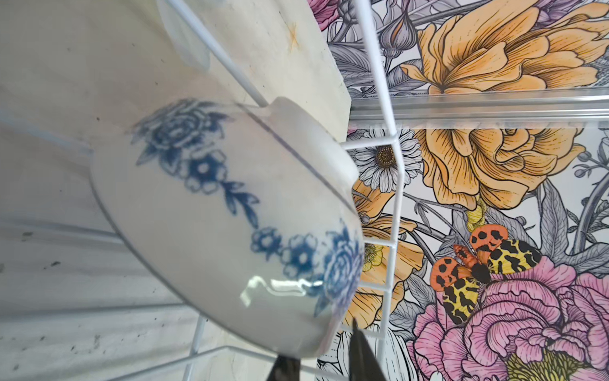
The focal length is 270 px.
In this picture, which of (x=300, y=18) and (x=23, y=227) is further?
(x=300, y=18)

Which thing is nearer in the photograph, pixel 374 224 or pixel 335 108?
pixel 335 108

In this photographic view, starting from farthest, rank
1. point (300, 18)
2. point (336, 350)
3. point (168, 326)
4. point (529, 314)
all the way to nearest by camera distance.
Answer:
point (336, 350) → point (529, 314) → point (300, 18) → point (168, 326)

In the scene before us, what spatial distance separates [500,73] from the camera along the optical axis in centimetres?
35.9

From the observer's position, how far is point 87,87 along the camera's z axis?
0.384ft

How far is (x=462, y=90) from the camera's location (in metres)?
0.41

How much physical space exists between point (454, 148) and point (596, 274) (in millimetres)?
245

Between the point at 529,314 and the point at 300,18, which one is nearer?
the point at 300,18

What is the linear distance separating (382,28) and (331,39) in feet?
0.23

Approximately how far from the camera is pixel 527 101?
0.37 metres

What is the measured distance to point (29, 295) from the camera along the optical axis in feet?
0.33

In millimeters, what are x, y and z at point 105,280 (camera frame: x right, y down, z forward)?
(-86, 37, 123)

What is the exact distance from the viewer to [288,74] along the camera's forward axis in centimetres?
26.0

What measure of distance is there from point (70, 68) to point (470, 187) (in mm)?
473

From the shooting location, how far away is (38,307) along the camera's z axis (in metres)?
0.10

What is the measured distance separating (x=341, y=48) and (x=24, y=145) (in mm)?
362

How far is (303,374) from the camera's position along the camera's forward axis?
0.35 metres

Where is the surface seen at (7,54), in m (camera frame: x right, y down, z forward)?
(-0.098, -0.043, 0.097)

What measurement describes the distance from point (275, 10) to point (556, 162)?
439 millimetres

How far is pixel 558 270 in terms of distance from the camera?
0.35 metres

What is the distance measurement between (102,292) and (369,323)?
0.41m

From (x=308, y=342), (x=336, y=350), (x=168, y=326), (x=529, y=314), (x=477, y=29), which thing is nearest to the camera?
(x=308, y=342)

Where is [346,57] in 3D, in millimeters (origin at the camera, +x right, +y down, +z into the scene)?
(63, -184, 396)
